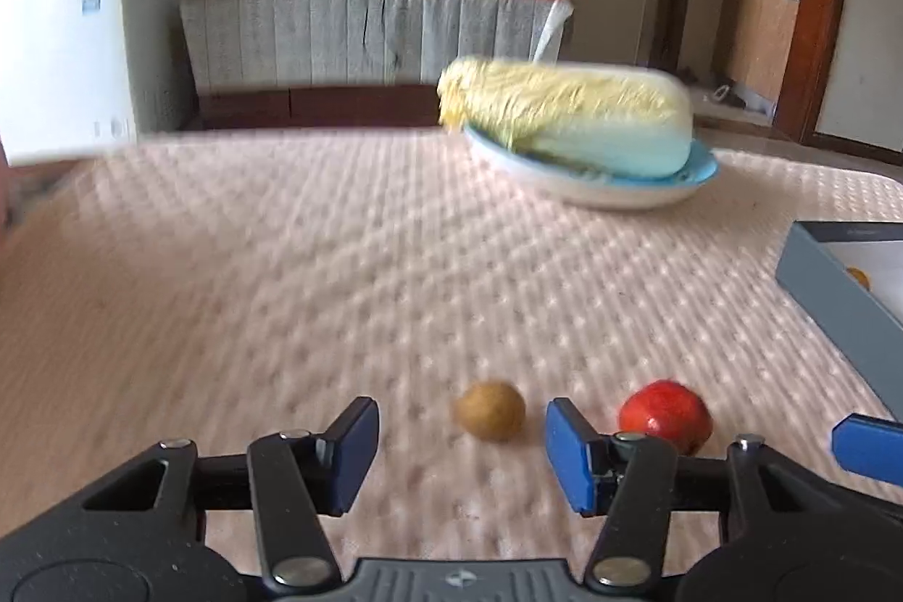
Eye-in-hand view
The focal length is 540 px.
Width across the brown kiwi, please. 0.027 m
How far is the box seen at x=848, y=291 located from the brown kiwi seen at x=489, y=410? 0.213 m
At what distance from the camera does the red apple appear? 0.179 m
